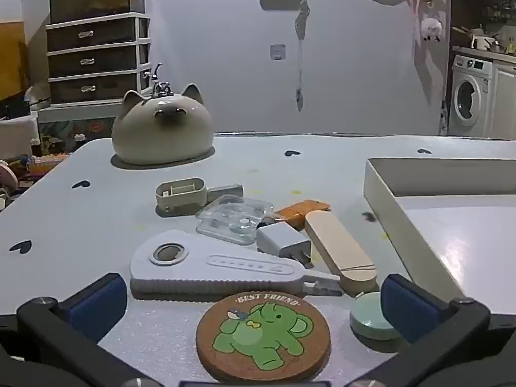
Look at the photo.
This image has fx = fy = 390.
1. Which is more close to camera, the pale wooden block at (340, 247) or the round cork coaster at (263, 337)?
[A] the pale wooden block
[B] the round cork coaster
[B]
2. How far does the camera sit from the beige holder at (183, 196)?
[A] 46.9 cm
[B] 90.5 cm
[A]
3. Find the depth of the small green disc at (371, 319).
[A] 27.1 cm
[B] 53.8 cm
[A]
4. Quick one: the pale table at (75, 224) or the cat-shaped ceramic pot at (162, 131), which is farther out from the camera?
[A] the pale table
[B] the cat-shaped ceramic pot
[B]
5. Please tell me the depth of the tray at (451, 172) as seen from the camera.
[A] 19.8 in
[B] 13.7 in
[A]
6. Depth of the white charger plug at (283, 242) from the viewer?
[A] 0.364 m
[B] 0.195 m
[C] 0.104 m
[A]
